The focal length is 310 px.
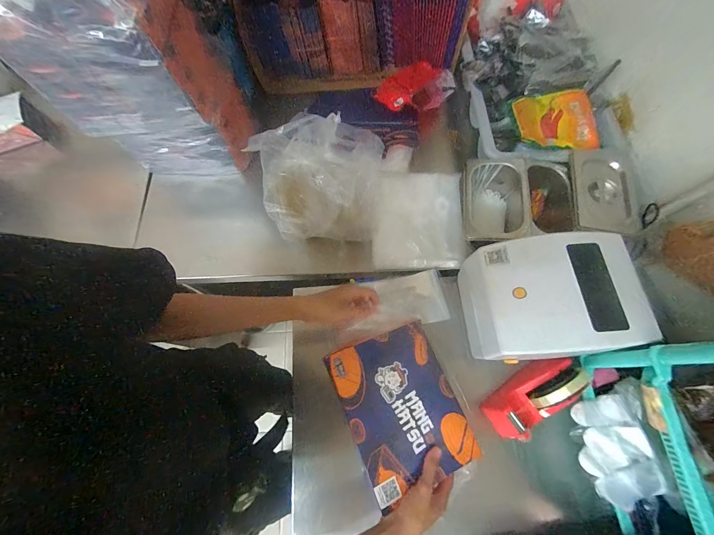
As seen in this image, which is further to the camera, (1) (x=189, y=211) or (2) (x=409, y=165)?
(1) (x=189, y=211)

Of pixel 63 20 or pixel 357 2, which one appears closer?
pixel 63 20

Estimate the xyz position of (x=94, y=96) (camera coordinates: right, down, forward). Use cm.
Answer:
(-39.9, -26.0, 46.5)

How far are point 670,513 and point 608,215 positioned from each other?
45.5 cm

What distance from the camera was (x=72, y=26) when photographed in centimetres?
37.3

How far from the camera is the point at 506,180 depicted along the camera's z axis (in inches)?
24.08

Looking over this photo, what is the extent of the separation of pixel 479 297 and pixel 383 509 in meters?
0.327

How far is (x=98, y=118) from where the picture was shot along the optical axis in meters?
0.500

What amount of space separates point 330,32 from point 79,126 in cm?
52.5

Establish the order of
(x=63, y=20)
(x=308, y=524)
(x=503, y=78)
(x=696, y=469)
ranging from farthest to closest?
(x=503, y=78)
(x=308, y=524)
(x=63, y=20)
(x=696, y=469)

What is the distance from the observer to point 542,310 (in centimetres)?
44.5

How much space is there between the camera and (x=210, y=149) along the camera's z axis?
0.618 m

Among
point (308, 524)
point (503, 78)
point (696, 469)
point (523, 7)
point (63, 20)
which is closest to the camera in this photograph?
point (696, 469)

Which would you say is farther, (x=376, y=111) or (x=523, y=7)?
(x=523, y=7)

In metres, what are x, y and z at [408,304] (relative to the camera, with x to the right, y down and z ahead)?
(0.099, 0.071, 0.592)

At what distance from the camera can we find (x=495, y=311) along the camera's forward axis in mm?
474

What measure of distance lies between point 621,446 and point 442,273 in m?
0.371

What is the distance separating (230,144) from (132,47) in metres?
0.218

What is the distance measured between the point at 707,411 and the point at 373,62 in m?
0.929

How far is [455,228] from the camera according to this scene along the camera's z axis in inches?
24.68

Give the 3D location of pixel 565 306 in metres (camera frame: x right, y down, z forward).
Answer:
(0.294, 0.055, 0.432)

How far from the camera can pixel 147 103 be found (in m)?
0.487

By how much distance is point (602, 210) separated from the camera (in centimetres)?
56.5
